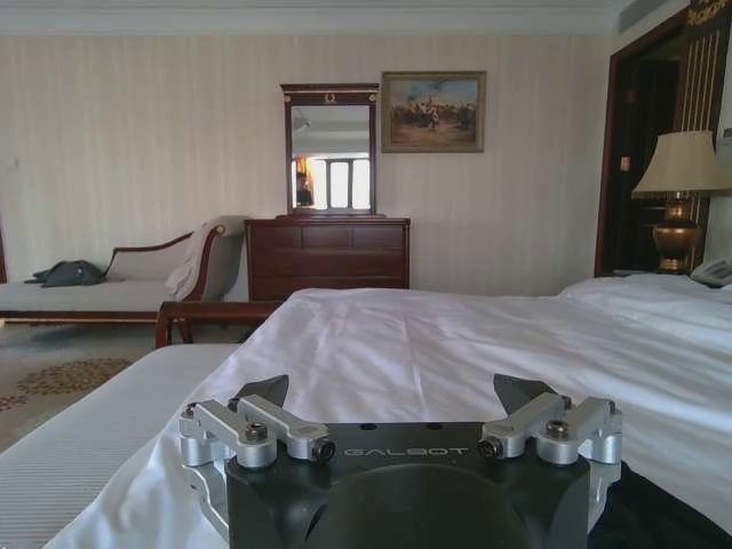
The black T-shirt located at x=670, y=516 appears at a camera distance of 41.2 centimetres.
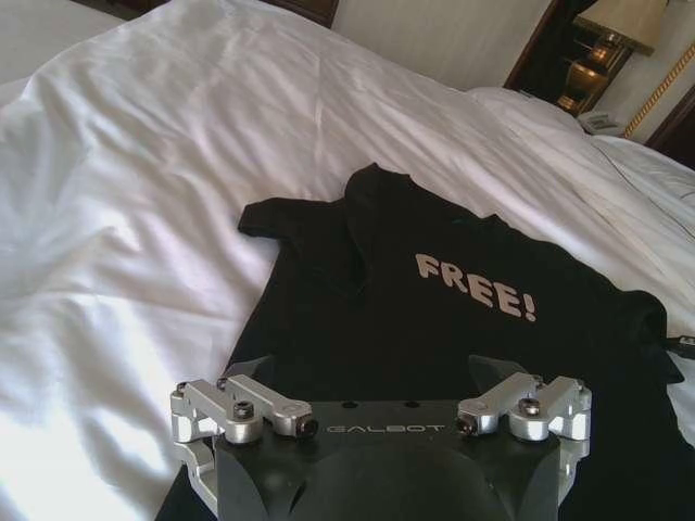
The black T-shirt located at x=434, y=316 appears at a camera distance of 46.6 centimetres.
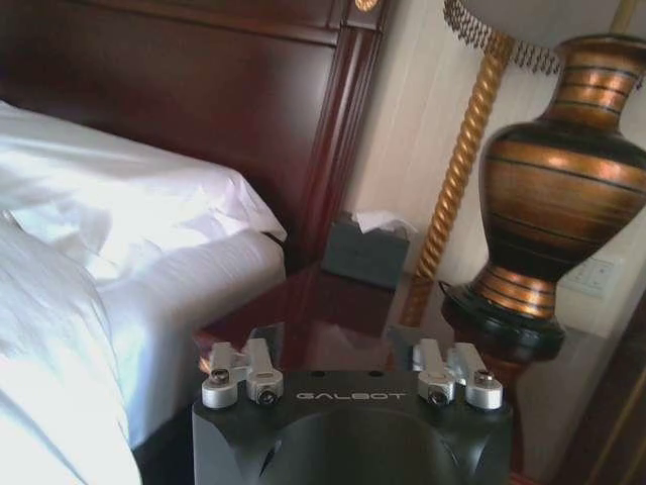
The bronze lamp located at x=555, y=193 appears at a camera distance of 48.3 centimetres.
